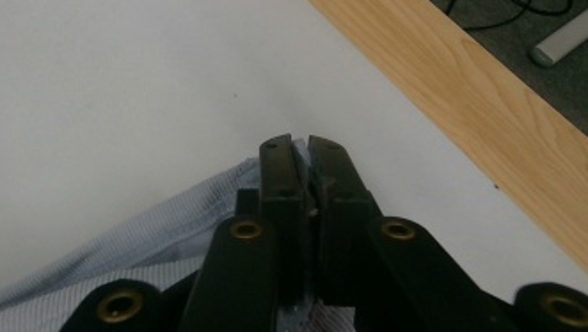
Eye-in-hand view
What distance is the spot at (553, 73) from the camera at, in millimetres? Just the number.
1147
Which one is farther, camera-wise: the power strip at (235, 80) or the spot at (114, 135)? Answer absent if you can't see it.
absent
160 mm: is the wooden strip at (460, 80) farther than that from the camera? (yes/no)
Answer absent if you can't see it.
yes
